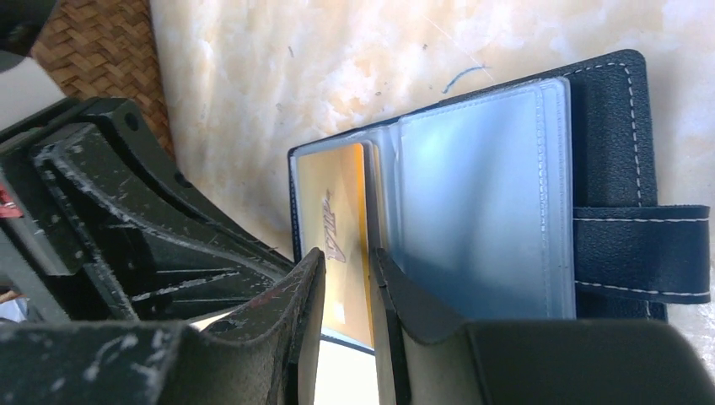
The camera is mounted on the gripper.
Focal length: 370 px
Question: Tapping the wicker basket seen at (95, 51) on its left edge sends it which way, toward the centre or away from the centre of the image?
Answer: Toward the centre.

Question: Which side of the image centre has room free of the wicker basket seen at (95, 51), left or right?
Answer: Right.

